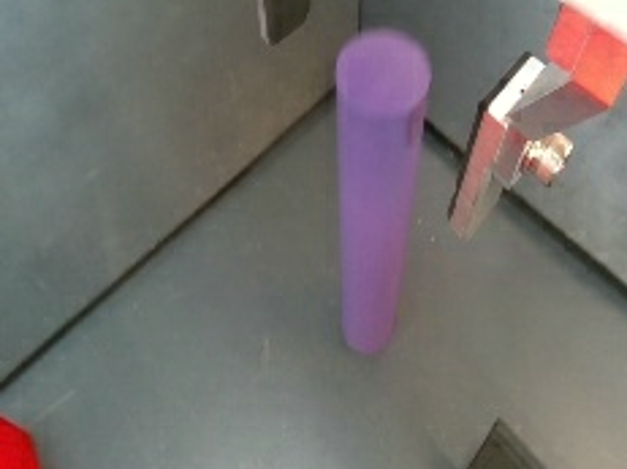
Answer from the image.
1. how long is the tall slim purple peg
roughly 146 millimeters
2. For my lab report, what is the width of the tall slim purple peg?
roughly 28 millimeters
3. How far from the camera would you say the tall slim purple peg is?
roughly 143 millimeters
